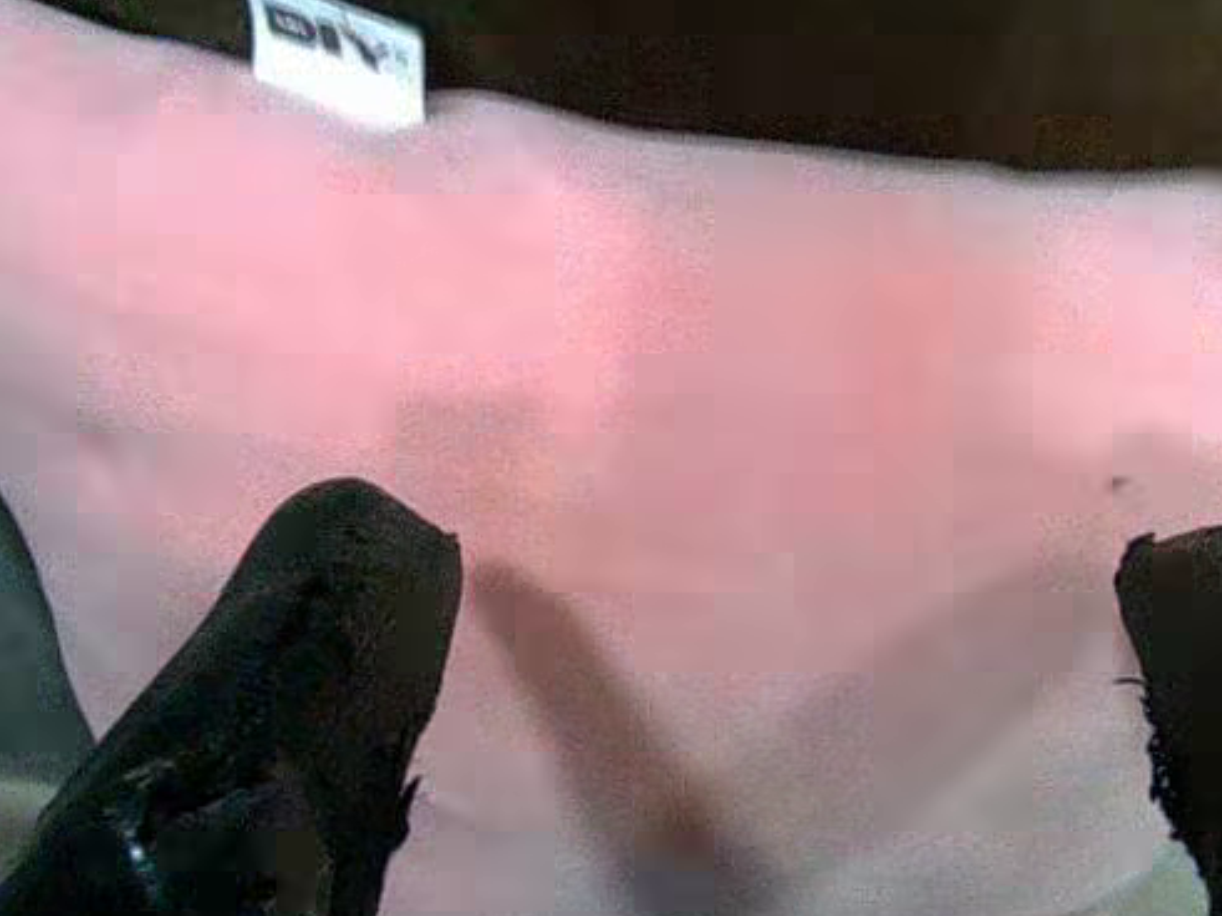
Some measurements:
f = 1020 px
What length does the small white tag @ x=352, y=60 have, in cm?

2.5cm.

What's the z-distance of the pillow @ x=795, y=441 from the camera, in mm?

133mm.

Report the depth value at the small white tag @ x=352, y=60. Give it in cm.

13.6cm.

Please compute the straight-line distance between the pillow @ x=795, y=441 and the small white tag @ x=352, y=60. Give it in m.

0.079m.

